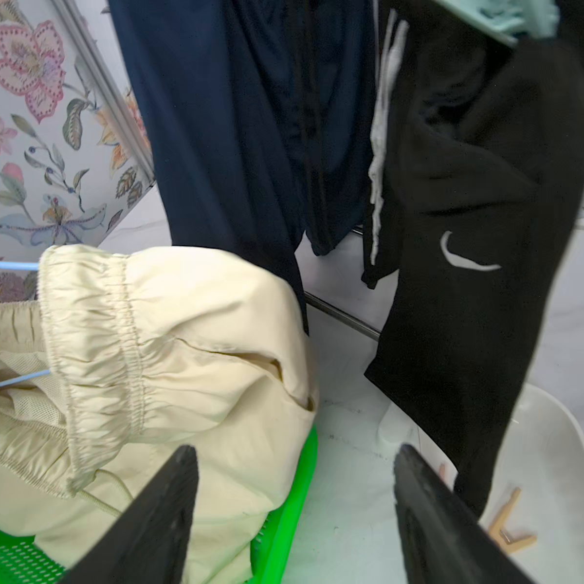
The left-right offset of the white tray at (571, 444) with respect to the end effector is 28.8 cm right.
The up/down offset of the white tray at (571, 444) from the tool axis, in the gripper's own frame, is 20.7 cm down.
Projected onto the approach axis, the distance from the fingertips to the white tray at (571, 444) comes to 17.3 cm.
